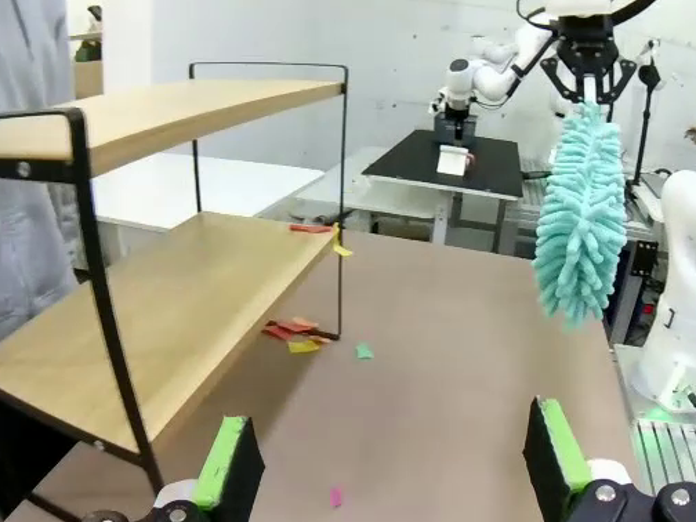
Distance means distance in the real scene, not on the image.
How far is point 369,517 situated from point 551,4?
0.553 meters

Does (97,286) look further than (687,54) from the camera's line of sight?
No

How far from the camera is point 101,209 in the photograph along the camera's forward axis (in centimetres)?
114.0

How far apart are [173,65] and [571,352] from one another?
1.893 m

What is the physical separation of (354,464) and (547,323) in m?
0.422

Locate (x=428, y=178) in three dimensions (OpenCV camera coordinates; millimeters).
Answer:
(295, -301, 1799)

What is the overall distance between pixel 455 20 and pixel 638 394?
303.6 centimetres

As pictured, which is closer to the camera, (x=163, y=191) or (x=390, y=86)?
(x=163, y=191)

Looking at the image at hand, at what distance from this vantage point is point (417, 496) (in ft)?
1.450

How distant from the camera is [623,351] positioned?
0.891 m

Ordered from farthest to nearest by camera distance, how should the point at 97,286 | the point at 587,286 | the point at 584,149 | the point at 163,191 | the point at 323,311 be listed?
the point at 163,191, the point at 323,311, the point at 584,149, the point at 587,286, the point at 97,286

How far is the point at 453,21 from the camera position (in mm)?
3128

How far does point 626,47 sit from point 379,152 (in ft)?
6.314

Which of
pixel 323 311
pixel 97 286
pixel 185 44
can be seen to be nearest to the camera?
pixel 97 286

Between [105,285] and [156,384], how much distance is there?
0.446ft

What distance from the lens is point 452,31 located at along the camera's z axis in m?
3.156

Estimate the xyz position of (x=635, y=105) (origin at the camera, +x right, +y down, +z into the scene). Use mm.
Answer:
(1784, -974, 2655)

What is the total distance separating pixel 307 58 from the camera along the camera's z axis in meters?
3.328

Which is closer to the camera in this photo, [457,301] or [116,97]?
[116,97]

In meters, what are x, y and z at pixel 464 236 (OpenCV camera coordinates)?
(0.523, -0.109, 2.206)

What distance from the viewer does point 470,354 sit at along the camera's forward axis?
0.664 metres

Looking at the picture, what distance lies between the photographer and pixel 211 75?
218.9 centimetres

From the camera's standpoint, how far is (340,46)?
3.364 meters
